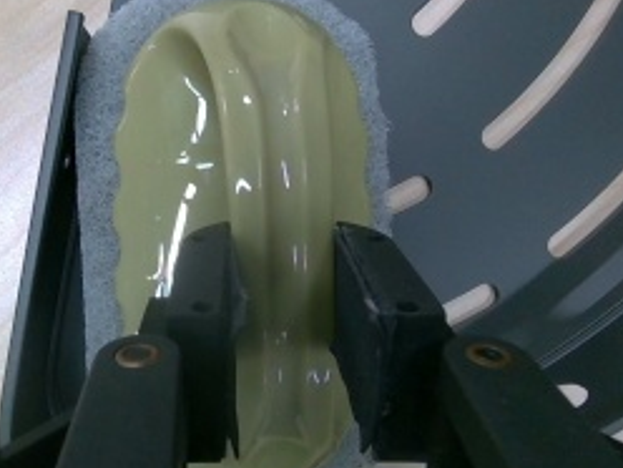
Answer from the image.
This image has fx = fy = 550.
The difference in camera distance, the spot at 518,36 minus the spot at 154,152, is 3 inches.
The range from the camera to the spot at 501,154 is 7 inches.
From the viewpoint of this photo, the spot at 465,81 is 7 inches away.
The spot at 558,381 sits 7 inches from the camera.
The range from the camera to the spot at 508,202 is 7 inches.
